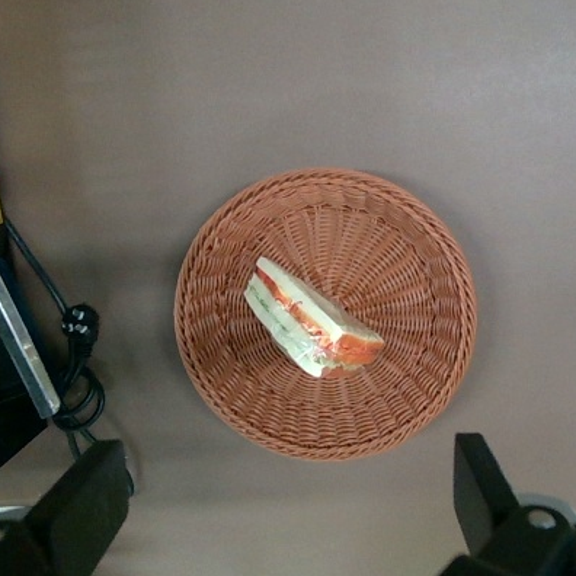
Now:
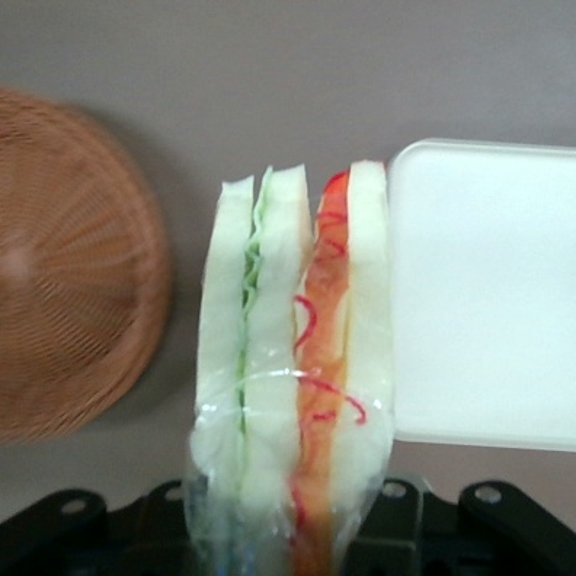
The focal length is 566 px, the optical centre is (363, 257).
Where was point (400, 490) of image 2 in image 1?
on the gripper
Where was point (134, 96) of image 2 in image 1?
[427, 161]
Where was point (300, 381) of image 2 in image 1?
out of view
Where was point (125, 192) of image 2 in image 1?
[449, 247]
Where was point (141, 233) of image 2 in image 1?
[459, 279]
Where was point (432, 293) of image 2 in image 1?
out of view
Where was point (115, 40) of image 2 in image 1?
[412, 114]
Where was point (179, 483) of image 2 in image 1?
on the gripper
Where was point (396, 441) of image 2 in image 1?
out of view
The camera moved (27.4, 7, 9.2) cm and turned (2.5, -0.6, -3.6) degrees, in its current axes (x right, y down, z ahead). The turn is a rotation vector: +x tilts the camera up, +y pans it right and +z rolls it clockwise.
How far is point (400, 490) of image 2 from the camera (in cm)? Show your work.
Match in image 1: it moves with the camera, so can't triangulate
Estimated depth: about 11.6 cm
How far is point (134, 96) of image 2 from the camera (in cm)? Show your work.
Match in image 1: (427, 161)
Lens distortion: small
Without the rotation = (427, 161) rotated by (-2.5, 0.6, 3.6) degrees = (438, 190)
Disparity in x = 438 - 134 = 304 px
Pixels from centre = 438 - 363 = 75 px
Depth = (focal length * move right - pixels from centre * move ahead) / disparity = (566 * 27.4 - 75 * 9.2) / 304 = (15508.4 - 690) / 304 = 14818.4 / 304 = 48.7 cm
